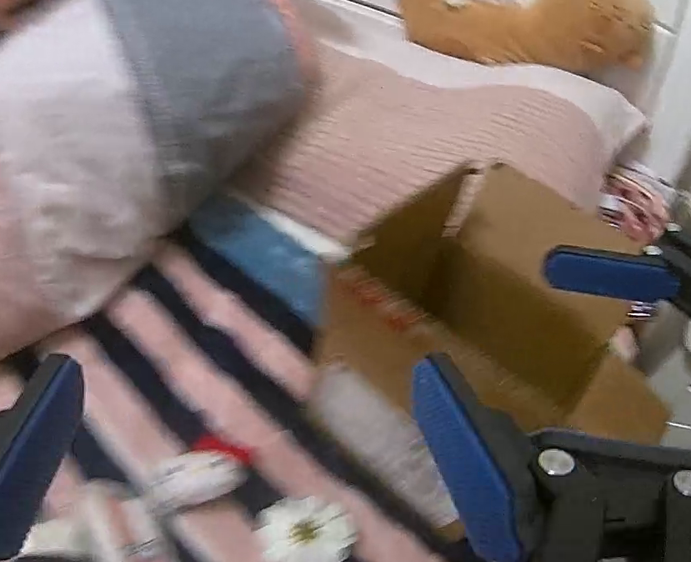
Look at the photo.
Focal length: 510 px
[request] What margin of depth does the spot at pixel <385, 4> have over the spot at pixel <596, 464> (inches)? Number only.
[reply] 28.6
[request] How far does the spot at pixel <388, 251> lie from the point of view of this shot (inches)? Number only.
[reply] 12.1
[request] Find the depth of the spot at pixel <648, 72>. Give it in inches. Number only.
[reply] 24.5
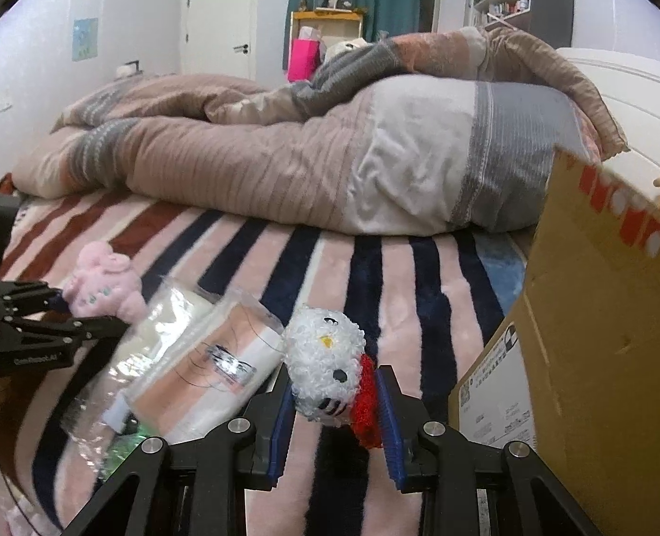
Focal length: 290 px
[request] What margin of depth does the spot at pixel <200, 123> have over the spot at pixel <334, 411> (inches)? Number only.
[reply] 10.6
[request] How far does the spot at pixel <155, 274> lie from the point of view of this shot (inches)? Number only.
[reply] 10.5
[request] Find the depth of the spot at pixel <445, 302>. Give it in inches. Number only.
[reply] 10.3
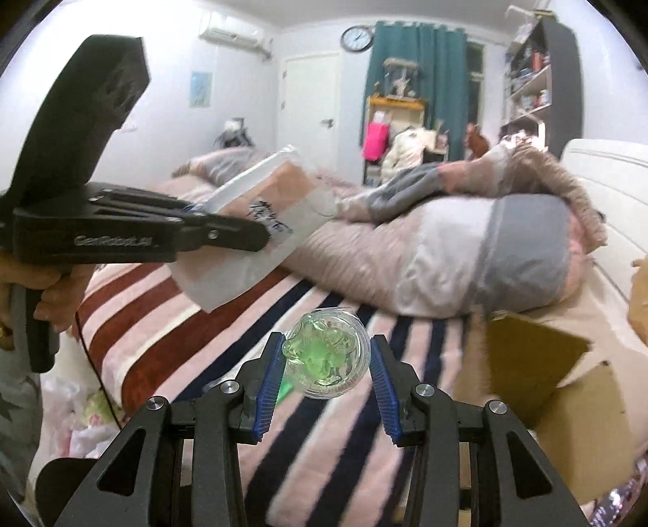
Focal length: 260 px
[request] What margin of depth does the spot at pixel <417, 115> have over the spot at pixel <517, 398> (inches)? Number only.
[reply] 85.7
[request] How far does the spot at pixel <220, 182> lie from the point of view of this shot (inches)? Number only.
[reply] 29.6
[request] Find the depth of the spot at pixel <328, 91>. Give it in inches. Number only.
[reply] 108.4
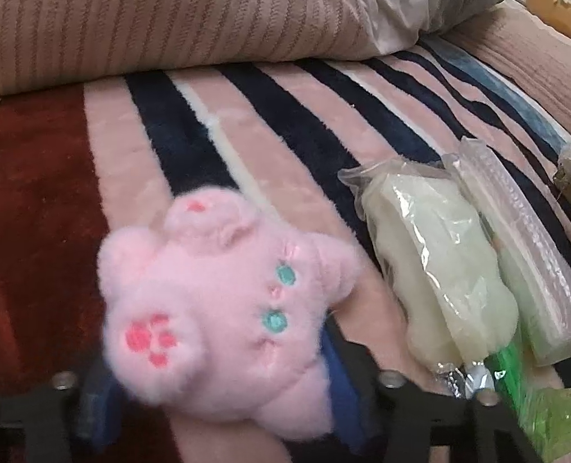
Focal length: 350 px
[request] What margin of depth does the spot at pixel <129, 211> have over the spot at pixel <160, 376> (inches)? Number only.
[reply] 2.8
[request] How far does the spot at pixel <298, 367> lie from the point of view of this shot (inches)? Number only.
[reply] 3.6
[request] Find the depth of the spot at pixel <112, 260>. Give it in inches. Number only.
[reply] 3.8
